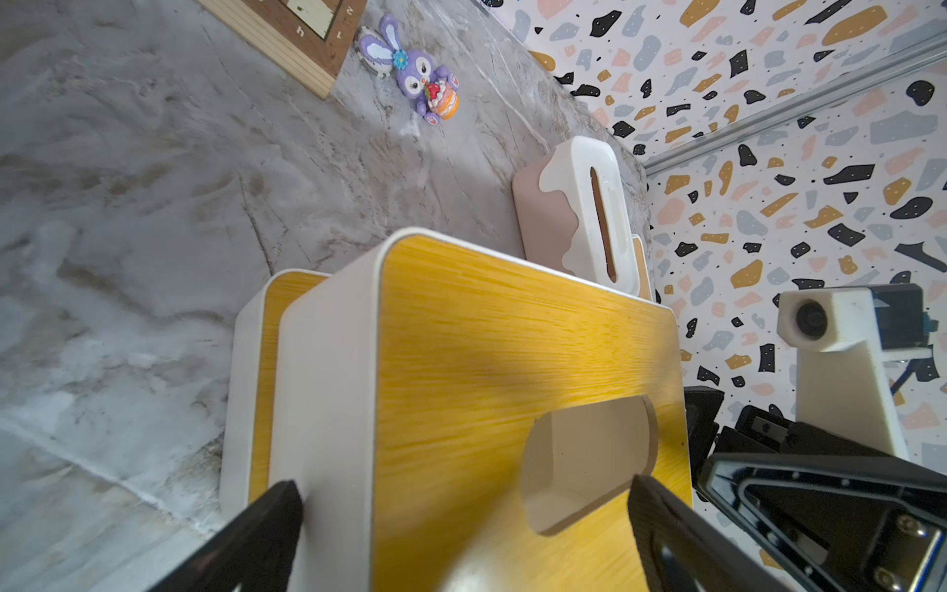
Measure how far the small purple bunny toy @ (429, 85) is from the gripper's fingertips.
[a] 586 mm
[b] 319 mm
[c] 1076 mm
[b] 319 mm

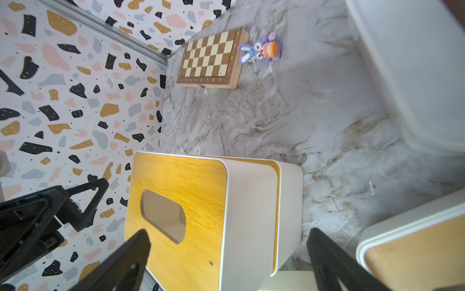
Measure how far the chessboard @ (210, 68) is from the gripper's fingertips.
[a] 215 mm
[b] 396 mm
[b] 396 mm

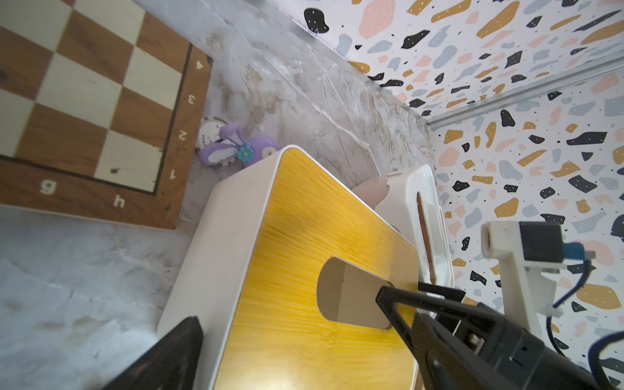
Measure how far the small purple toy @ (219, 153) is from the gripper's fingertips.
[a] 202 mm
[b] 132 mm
[b] 132 mm

